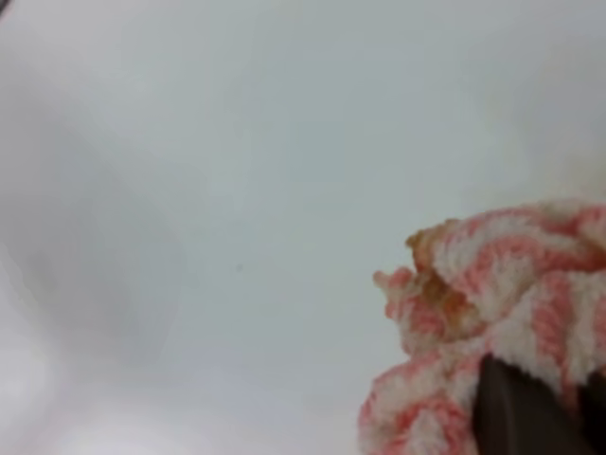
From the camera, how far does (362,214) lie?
0.273m

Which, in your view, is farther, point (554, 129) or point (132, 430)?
point (132, 430)

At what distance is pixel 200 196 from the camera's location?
1.010ft

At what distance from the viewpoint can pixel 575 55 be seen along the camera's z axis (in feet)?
0.806

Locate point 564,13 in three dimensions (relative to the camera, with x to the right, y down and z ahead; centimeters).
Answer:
(11.7, -9.9, 24.9)

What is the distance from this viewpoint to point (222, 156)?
306 mm

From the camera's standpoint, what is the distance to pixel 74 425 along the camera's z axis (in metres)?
0.320

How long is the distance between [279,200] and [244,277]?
43 mm

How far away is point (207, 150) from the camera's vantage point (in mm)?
310

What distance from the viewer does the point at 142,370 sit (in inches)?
12.14

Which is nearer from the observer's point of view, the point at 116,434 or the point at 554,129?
the point at 554,129

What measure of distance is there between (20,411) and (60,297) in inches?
2.75

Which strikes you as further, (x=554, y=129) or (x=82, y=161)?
(x=82, y=161)

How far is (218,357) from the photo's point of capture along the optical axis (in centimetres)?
29.3

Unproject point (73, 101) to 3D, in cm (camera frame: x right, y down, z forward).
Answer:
(-13.2, -8.6, 34.9)

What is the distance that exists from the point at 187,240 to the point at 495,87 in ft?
0.554

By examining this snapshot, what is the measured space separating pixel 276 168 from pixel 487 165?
0.101 meters

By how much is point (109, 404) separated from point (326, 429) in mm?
123

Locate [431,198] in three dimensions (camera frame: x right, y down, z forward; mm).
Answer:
(63, -21, 262)

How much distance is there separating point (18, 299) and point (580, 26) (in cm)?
32.8

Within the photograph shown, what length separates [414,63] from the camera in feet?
0.893
